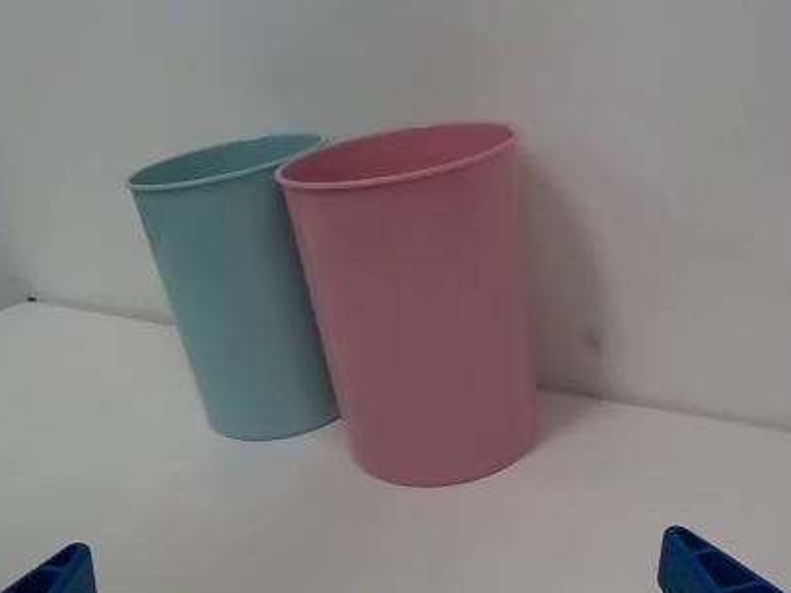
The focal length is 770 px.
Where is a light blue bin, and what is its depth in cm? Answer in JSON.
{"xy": [236, 286], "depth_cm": 57.9}
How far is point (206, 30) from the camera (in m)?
0.696
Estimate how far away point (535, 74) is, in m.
0.531
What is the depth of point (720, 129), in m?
0.476
